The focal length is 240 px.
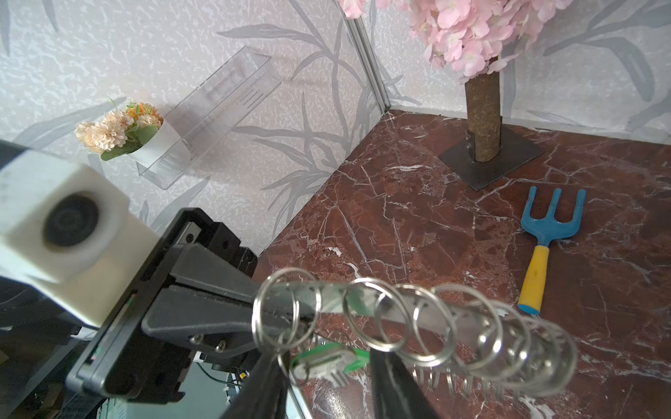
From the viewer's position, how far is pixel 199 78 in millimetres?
550

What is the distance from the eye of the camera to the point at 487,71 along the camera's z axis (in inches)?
12.91

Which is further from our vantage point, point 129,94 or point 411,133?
point 411,133

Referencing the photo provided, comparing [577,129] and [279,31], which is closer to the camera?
[577,129]

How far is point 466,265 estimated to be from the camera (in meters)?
0.43

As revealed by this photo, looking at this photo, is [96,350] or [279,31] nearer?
[96,350]

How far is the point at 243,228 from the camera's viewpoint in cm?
75.9

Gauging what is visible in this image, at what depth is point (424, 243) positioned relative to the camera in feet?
1.62

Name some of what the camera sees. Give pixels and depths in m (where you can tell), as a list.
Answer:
- key ring [429,320]
- blue-and-yellow toy fork [544,236]: 0.385 m

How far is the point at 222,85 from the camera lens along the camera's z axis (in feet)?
1.89

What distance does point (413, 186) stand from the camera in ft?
1.92

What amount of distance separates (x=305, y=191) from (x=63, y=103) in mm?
589

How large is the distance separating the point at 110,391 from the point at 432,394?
0.41 metres

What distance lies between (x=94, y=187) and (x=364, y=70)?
83.3cm

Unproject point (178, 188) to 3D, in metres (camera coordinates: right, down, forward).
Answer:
(-0.390, -0.056, 0.616)

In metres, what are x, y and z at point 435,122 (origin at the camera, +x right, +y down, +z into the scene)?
(0.308, -0.237, 0.670)

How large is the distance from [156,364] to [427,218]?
1.666 ft

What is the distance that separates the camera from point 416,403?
2.39 inches
